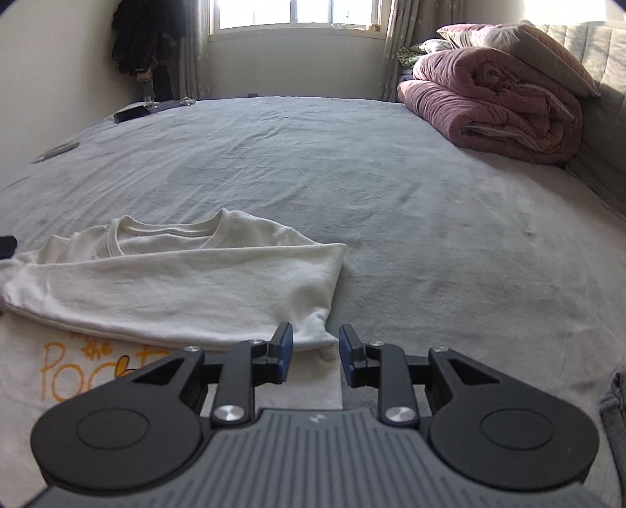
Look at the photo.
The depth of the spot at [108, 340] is 0.179 m.
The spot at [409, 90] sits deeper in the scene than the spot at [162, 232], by 0.651 m.
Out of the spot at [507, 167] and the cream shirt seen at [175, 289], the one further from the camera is the spot at [507, 167].
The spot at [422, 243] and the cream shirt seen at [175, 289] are 0.249 m apart.
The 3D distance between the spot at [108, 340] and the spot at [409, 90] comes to 1.172 m.
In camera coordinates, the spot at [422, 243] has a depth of 0.300 m.
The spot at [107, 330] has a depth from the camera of 0.178 m.
